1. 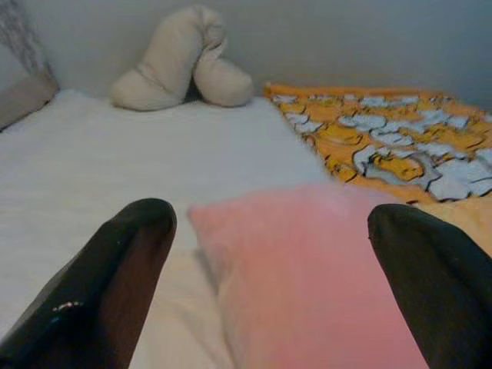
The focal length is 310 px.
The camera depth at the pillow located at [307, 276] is 245 millimeters.
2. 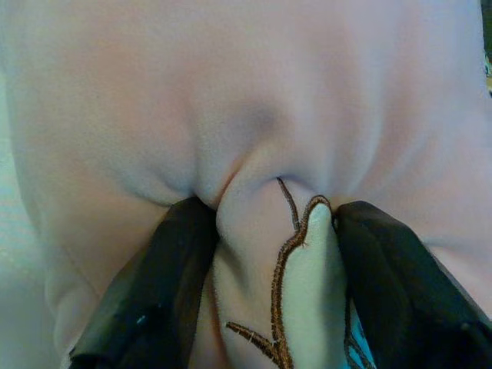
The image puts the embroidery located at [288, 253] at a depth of 82 millimeters.
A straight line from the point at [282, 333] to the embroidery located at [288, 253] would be 19 millimeters long.
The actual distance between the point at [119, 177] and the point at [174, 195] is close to 15 millimeters.
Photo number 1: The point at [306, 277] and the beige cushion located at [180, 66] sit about 899 millimeters from each other.
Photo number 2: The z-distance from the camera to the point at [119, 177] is 83 millimeters.
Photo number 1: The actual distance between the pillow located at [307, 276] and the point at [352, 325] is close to 50 millimeters.
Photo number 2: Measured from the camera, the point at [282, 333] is 75 millimeters away.
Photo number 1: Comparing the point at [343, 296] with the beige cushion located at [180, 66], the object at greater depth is the beige cushion located at [180, 66].
